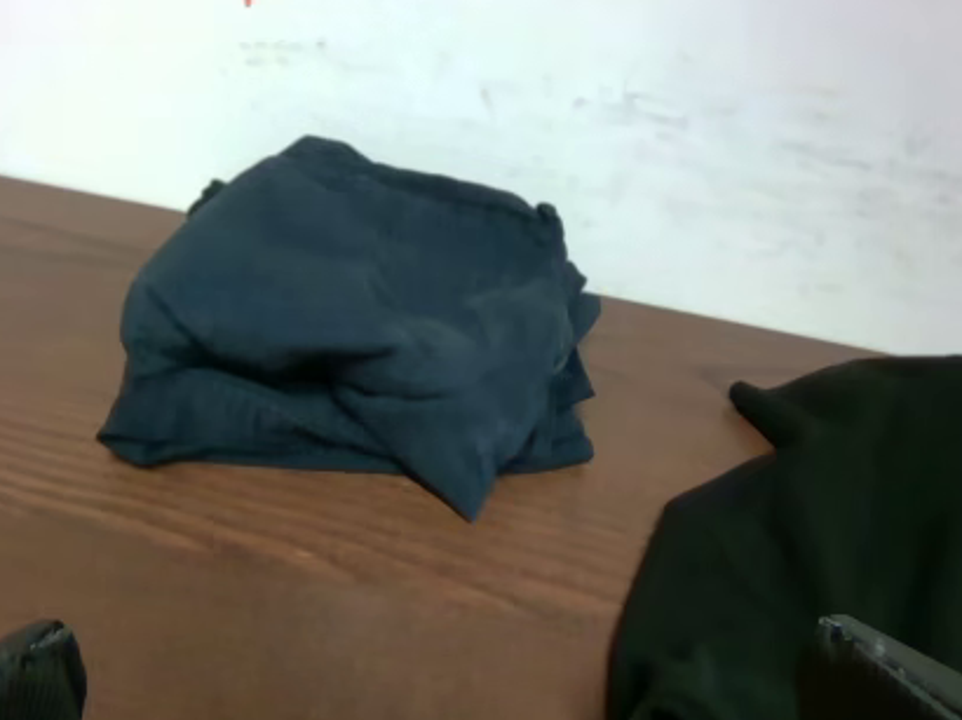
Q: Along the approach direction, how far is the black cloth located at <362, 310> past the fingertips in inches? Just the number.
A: 10.1
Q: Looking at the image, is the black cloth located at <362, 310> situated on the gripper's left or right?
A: left
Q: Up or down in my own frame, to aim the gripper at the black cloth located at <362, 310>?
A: down
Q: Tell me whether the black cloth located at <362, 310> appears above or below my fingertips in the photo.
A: above
